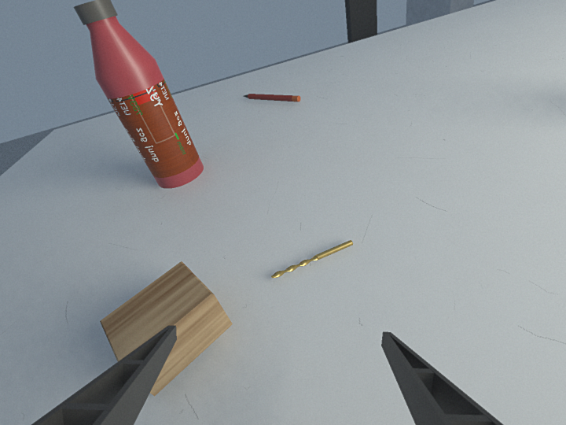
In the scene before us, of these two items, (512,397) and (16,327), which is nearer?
(512,397)

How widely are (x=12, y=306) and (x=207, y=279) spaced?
0.563 ft

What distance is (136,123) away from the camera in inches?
11.25

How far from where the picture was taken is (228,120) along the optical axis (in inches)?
18.38

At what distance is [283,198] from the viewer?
0.272 metres

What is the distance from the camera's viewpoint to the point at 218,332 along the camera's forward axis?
0.175 metres

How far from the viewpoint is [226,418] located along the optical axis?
143 millimetres

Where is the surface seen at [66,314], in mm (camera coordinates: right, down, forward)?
(-163, 77, 220)

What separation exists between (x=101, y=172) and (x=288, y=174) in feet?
0.950

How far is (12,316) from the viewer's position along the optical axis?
231 millimetres

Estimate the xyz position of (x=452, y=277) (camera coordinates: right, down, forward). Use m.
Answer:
(0.101, 0.038, 0.174)

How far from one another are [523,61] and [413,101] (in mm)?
166

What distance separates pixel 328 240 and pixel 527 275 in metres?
0.118

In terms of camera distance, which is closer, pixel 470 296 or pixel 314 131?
pixel 470 296

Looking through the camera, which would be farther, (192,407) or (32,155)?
(32,155)

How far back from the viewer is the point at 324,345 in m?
0.160

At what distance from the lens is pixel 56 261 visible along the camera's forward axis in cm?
27.5
